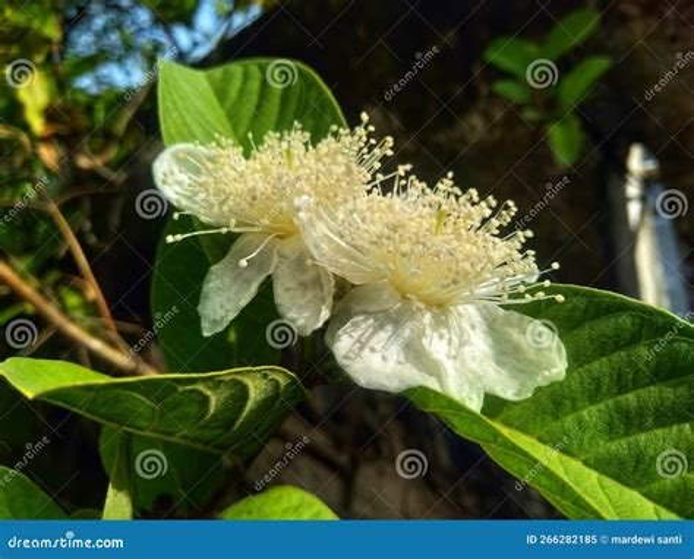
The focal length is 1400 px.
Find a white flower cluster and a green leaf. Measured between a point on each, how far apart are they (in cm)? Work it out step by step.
White flower cluster: at (371, 250), depth: about 19.8 cm
Green leaf: at (243, 101), depth: about 23.3 cm
Offset across the image: about 3.3 cm
Depth offset = 23.3 - 19.8 = 3.5 cm
Straight-line distance = sqrt(offset across the image^2 + depth offset^2) = sqrt(3.3^2 + 3.5^2) = 4.8 cm
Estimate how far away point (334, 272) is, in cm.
19.9
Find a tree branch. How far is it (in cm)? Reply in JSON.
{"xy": [82, 264], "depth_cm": 26.3}
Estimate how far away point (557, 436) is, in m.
0.197
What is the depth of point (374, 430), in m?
0.295
